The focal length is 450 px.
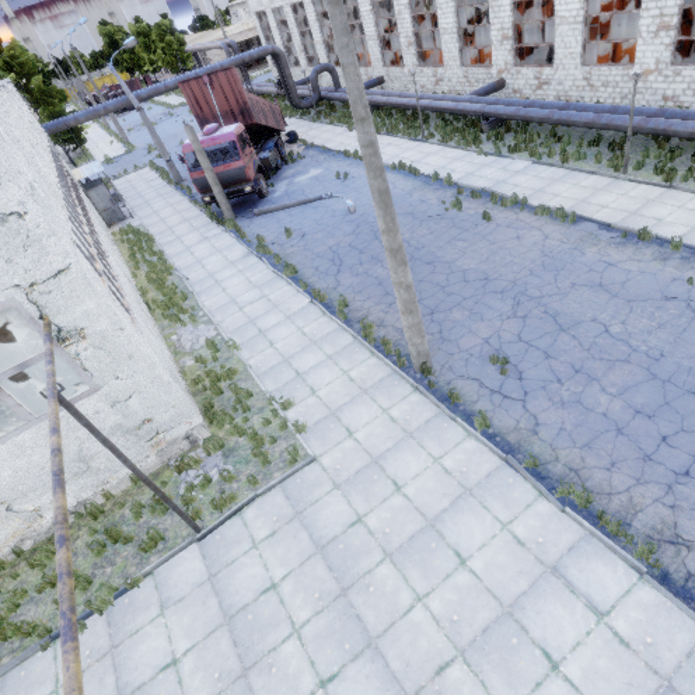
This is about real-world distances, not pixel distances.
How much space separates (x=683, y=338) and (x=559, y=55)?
1983cm

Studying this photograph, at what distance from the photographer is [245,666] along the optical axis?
7585 millimetres

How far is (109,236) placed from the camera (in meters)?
24.9

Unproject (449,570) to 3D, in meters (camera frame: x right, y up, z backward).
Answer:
(1.82, -3.97, -7.69)

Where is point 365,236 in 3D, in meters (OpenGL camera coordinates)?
(0.79, 4.54, -18.55)

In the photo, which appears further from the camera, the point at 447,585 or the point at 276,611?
the point at 276,611

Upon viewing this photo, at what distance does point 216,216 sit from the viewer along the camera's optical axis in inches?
970

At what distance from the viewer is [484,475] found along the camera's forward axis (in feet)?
29.1

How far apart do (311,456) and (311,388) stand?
243 cm

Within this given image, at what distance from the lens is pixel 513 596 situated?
707 cm

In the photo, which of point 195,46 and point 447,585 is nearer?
point 447,585

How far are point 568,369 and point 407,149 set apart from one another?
19063mm

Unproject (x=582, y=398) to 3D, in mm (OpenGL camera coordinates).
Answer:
(5243, -1144, -9528)

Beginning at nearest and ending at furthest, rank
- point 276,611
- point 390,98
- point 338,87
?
point 276,611
point 390,98
point 338,87

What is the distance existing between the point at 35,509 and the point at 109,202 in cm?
2270

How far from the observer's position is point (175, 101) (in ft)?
218

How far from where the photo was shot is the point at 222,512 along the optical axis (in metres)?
10.1

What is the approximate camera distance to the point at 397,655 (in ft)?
22.9

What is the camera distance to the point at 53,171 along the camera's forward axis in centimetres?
1683

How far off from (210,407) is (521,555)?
897 centimetres

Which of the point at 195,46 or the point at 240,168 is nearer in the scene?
the point at 240,168

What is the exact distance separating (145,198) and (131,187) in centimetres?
459

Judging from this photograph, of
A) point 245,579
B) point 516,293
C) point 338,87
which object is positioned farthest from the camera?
point 338,87
